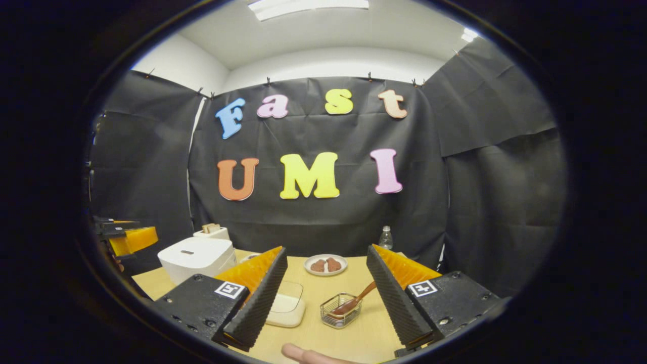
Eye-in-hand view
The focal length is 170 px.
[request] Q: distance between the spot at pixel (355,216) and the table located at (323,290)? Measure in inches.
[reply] The distance is about 21.2 inches.
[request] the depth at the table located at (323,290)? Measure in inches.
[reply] I'd estimate 19.1 inches.
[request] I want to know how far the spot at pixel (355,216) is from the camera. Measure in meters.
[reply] It's about 0.935 meters away.
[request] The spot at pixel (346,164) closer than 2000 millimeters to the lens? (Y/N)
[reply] Y
